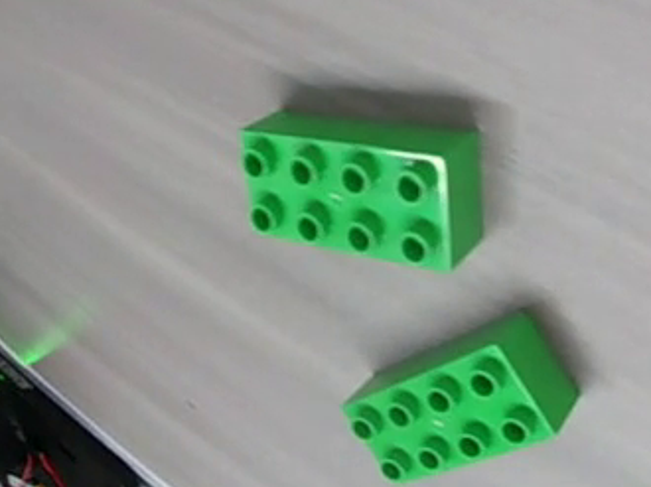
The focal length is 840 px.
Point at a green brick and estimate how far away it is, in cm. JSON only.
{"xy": [391, 192], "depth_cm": 20.6}
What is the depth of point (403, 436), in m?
0.232
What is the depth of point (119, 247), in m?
0.313
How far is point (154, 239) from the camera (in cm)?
29.8
